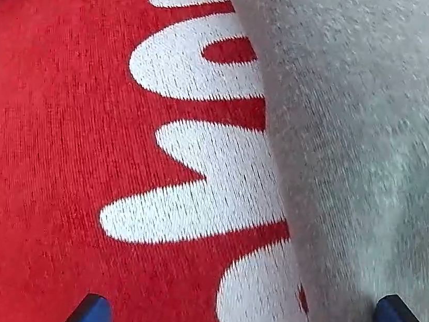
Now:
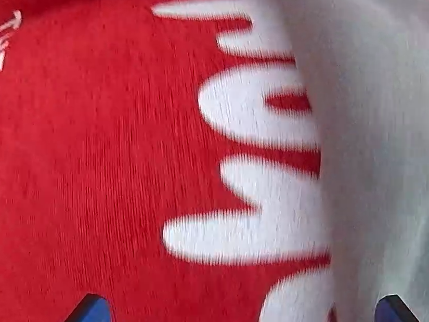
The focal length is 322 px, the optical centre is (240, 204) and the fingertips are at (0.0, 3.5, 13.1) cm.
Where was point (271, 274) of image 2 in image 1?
[224, 252]
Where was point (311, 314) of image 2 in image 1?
[275, 295]
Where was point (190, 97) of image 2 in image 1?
[121, 65]
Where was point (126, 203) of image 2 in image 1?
[60, 191]
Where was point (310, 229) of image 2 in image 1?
[263, 194]
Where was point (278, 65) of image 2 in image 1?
[217, 14]
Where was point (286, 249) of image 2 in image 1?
[239, 221]
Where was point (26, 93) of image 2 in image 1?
out of view
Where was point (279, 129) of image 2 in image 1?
[220, 83]
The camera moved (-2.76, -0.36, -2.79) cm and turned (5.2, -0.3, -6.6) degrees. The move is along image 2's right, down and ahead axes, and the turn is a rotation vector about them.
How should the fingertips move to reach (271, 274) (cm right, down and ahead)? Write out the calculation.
In image 1: (224, 252)
Lens distortion: small
Corrected for the turn = (224, 252) rotated by (-5.2, 0.3, 6.6) degrees = (218, 280)
Parallax in x = 218 - 271 = -53 px
Pixels from centre = 218 - 240 = -22 px
Depth = (focal length * move right - pixels from centre * move ahead) / parallax = (322 * (-2.76) - (-22) * (-2.79)) / (-53) = (-888.72 - 61.38) / (-53) = -950.1 / (-53) = 17.9 cm
Right of the camera = (x - centre x) * depth / focal length = (271 - 240) * 17.9 / 322 = 1.7 cm
Down from the camera = (y - centre y) * depth / focal length = (274 - 204) * 17.9 / 322 = 3.9 cm
Offset = (right, down, depth) - fingertips = (1.7, 3.9, 17.9) - (0.0, 3.5, 13.1) = (1.7, 0.4, 4.8) cm
Between the fingers? no
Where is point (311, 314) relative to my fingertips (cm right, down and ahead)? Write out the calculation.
In image 1: (275, 295)
Lens distortion: small
Corrected for the turn = (275, 295) rotated by (-5.2, 0.3, 6.6) degrees = (265, 331)
Parallax in x = 265 - 311 = -46 px
Pixels from centre = 265 - 240 = 25 px
Depth = (focal length * move right - pixels from centre * move ahead) / parallax = (322 * (-2.76) - 25 * (-2.79)) / (-46) = (-888.72 - (-69.75)) / (-46) = -818.97 / (-46) = 17.8 cm
Right of the camera ~ 4.1 cm
Down from the camera ~ 6.5 cm
Offset = (right, down, depth) - fingertips = (4.1, 6.5, 17.8) - (0.0, 3.5, 13.1) = (4.1, 3.0, 4.7) cm
Between the fingers? no
